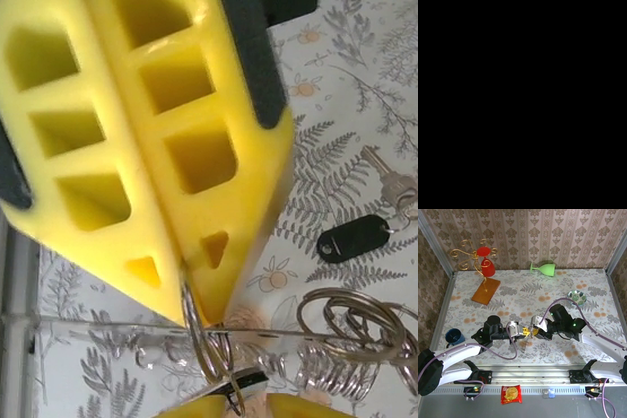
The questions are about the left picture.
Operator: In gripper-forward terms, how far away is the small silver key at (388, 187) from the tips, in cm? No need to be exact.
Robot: 21
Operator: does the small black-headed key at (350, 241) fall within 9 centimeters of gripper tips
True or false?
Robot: false
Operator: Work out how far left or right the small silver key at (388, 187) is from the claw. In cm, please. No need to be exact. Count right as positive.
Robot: +10
